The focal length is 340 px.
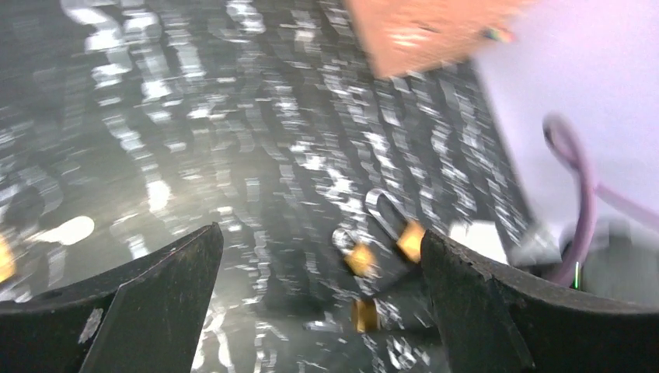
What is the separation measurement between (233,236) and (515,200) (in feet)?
2.197

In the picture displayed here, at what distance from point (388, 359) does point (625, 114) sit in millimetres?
625

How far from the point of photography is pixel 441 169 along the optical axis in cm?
61.5

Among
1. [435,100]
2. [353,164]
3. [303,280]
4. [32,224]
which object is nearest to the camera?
[32,224]

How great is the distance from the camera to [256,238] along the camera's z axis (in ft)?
1.249

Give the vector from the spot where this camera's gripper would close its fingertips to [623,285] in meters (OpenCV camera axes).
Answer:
(0.185, 0.041, 0.052)

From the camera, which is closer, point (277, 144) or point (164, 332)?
point (164, 332)

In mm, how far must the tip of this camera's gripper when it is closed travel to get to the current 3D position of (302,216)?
274

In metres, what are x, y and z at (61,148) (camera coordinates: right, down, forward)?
(-0.229, -0.036, 0.290)

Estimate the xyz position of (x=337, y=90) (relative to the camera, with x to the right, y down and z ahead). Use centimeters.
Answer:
(2.1, -14.7, 49.8)

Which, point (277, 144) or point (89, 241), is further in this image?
point (277, 144)

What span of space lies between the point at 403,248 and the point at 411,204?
0.082 meters

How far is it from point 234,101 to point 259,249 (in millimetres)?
175

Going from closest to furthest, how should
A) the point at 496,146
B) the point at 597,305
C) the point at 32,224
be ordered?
the point at 597,305 < the point at 32,224 < the point at 496,146

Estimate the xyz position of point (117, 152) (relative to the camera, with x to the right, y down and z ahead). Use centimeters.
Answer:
(-19.4, -3.5, 31.5)

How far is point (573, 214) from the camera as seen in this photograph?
29.47 inches

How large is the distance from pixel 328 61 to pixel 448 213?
336 millimetres

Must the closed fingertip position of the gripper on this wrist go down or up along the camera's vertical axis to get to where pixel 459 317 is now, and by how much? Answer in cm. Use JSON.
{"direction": "down", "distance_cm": 2.2}

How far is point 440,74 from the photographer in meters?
0.674

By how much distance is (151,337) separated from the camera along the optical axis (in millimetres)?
89

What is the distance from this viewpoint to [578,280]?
211mm

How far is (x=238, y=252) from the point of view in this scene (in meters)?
0.366

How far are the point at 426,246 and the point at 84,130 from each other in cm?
31.7

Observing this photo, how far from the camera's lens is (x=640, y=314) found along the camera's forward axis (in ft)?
0.147

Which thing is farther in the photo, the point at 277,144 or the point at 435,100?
the point at 435,100

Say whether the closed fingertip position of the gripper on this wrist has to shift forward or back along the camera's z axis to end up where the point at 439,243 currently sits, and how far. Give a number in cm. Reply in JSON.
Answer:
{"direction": "back", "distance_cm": 2.8}

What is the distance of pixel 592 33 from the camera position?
607 millimetres
